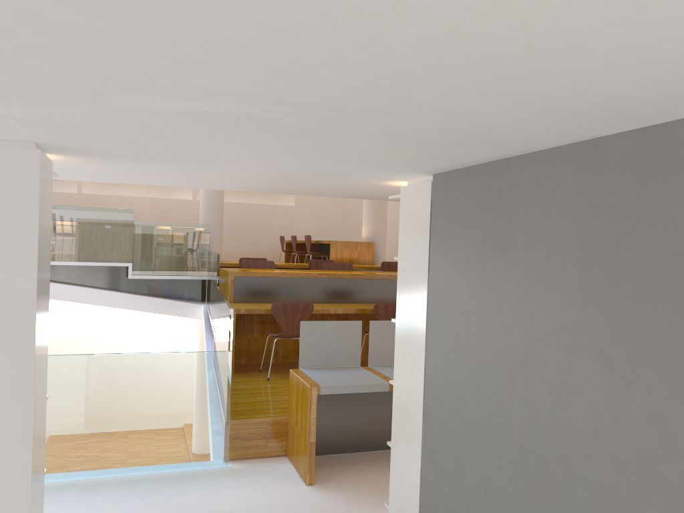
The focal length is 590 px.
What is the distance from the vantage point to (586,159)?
71.0 inches

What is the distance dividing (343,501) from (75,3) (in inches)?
124

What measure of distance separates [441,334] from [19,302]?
1.71 meters

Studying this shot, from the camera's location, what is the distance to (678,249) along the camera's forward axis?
1486 millimetres

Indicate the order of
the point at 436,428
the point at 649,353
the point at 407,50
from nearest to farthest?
the point at 407,50 → the point at 649,353 → the point at 436,428

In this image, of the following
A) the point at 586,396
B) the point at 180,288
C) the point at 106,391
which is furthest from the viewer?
the point at 180,288

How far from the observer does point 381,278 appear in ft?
21.0

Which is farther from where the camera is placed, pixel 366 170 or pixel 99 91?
pixel 366 170

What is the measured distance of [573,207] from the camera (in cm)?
185

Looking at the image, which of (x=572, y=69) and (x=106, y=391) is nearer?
(x=572, y=69)

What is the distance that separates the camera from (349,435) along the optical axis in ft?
13.9

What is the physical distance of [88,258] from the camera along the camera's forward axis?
8.23 m

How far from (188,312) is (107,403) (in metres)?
5.20

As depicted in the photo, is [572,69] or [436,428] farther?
[436,428]

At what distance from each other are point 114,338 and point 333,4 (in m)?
12.3

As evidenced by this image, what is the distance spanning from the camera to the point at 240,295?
591cm

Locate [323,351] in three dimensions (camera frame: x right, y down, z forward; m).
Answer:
(-0.13, 0.67, 4.19)

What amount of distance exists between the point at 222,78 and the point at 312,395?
2658mm

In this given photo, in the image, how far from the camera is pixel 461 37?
0.98 m

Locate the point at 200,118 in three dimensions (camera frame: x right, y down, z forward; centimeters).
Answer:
(-41, -39, 169)

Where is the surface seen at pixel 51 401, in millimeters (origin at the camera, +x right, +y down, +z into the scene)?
(-1731, 862, 3532)

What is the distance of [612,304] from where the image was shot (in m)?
1.69

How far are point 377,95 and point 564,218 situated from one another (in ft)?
2.80
